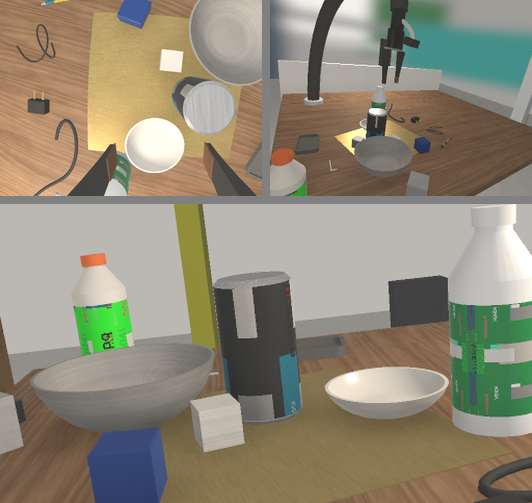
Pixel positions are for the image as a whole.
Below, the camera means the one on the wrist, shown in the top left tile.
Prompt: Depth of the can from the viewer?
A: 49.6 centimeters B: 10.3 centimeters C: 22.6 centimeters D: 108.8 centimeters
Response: C: 22.6 centimeters

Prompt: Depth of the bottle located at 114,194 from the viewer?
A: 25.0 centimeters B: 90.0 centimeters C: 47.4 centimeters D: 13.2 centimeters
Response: A: 25.0 centimeters

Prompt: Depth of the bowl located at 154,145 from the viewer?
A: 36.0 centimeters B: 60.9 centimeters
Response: A: 36.0 centimeters

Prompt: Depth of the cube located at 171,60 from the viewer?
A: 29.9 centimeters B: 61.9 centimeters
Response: A: 29.9 centimeters

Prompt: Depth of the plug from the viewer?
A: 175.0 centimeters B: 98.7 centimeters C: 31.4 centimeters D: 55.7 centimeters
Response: C: 31.4 centimeters

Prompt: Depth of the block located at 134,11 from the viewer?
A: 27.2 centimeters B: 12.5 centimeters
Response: A: 27.2 centimeters

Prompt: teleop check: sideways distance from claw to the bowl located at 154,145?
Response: 0.9 centimeters to the left

